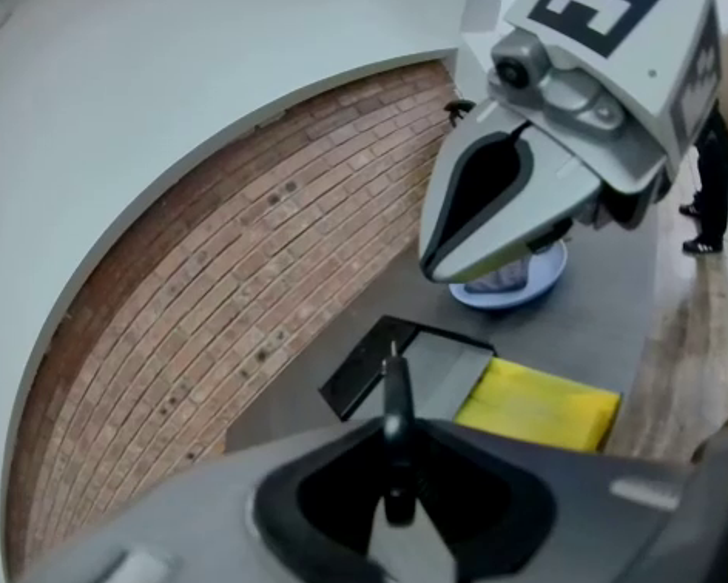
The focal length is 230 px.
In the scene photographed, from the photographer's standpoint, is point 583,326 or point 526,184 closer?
point 526,184

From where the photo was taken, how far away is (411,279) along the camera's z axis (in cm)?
70.9

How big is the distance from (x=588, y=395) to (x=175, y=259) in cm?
97.7

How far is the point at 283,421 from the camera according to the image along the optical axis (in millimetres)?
558

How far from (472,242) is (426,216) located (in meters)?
0.041

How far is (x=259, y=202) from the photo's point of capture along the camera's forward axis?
0.720 metres

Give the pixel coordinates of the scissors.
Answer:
[394, 394]

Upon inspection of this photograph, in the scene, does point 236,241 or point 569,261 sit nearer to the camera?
point 569,261

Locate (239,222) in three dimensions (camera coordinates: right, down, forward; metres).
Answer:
(-0.400, -0.222, 0.703)

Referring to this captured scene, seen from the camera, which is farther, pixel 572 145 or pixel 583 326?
pixel 583 326

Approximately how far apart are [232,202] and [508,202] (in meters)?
0.802

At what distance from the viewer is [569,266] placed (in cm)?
34.8

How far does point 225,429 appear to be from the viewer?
737 mm

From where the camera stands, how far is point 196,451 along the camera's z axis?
692 millimetres

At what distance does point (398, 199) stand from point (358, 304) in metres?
0.462

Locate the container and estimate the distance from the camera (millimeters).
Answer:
(374, 364), 387 millimeters

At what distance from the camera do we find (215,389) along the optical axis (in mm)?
717

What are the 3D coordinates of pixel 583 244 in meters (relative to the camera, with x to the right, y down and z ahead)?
(0.445, -0.104, 0.357)

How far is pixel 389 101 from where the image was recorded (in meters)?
0.840
